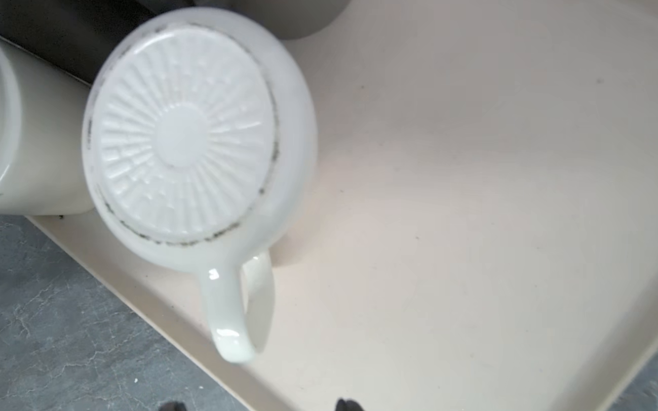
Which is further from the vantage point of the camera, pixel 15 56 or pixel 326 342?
pixel 326 342

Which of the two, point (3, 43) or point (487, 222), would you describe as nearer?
point (3, 43)

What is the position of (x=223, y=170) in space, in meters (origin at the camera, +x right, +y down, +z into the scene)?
(-0.036, -0.011, 0.111)

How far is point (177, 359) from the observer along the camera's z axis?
200mm

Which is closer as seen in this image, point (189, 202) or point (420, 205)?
point (189, 202)

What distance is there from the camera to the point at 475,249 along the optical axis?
7.67 inches

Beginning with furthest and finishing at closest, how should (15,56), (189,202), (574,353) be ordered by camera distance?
(574,353), (15,56), (189,202)

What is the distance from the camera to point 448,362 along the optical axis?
0.193 metres

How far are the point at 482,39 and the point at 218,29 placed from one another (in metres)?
0.143

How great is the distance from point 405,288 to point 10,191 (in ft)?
0.668

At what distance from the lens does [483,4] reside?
0.199 meters

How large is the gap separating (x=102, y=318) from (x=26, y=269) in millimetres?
70

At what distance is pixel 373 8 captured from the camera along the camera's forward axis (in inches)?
7.89

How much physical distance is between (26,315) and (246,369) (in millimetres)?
168

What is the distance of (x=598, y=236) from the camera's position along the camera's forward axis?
19.3 cm

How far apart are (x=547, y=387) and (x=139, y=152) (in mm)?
219

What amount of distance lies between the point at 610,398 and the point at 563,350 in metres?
0.023

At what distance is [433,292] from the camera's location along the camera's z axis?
0.638ft

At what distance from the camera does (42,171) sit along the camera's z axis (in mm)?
142

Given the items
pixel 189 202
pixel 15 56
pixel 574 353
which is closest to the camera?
pixel 189 202

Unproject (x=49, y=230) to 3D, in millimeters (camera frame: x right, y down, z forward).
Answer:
(-183, 15, 191)

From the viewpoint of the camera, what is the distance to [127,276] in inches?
7.77

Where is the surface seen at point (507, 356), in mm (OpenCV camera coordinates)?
(88, 73, 193)
